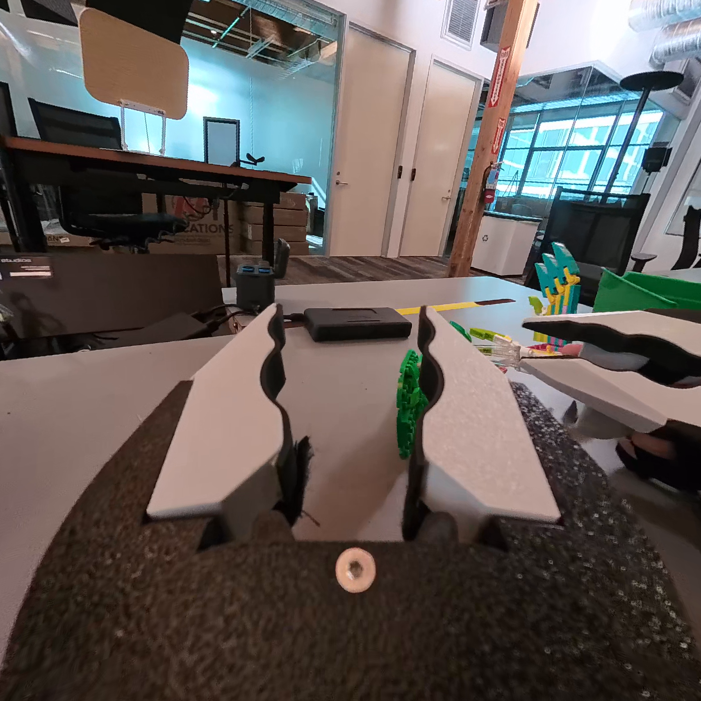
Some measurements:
camera-to-point at 414,128 minus camera-to-point at 272,105? In meters, please.
0.8
how far the point at 272,105 from the point at 154,210
In meters, please.
1.9
Compute the depth of the point at 645,28 in camera coordinates. In meters, please.
3.5
What's the z-distance of the point at 498,0 from the camera? In meters, please.
3.8
